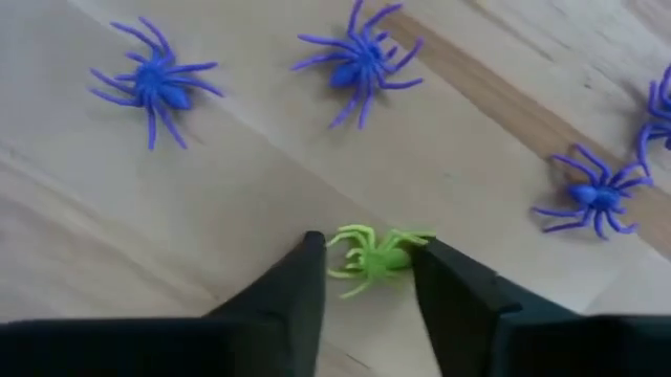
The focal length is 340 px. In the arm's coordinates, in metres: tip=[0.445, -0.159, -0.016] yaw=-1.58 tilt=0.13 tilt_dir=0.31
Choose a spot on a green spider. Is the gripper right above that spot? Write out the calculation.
Green spider: at (381, 260)
Going straight down, the gripper lands at: (374, 245)
Error right in the picture ≈ 0.001 m
Error up in the picture ≈ -0.004 m
Picture right, in the arm's axes = (cos(yaw), sin(yaw)) = (cos(-1.58), sin(-1.58)) = (-0.009, -1.000)
Picture up, in the arm's axes = (-sin(yaw), cos(yaw)) = (1.000, -0.009)
Move = error right * picture right + error up * picture up = 0.001 * (-0.009, -1.000) + (-0.004) * (1.000, -0.009) = (-0.004, -0.001) m
Target = tip + move = (0.445, -0.159) + (-0.004, -0.001) = (0.441, -0.160) m
Length of the move = sqrt((-0.004)^2 + (-0.001)^2) = 0.004 m
Lined up (within 0.02 m)? 0.004 < 0.02, so yes
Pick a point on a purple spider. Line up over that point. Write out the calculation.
Purple spider: at (364, 67)
Going straight down, the gripper lands at: (374, 245)
Error right in the picture ≈ -0.005 m
Error up in the picture ≈ 0.054 m
Picture right, in the arm's axes = (cos(yaw), sin(yaw)) = (cos(-1.58), sin(-1.58)) = (-0.009, -1.000)
Picture up, in the arm's axes = (-sin(yaw), cos(yaw)) = (1.000, -0.009)
Move = error right * picture right + error up * picture up = -0.005 * (-0.009, -1.000) + 0.054 * (1.000, -0.009) = (0.054, 0.005) m
Target = tip + move = (0.445, -0.159) + (0.054, 0.005) = (0.499, -0.154) m
Length of the move = sqrt(0.054^2 + 0.005^2) = 0.054 m
Lined up already (within 0.02 m)? 0.054 >= 0.02, so no
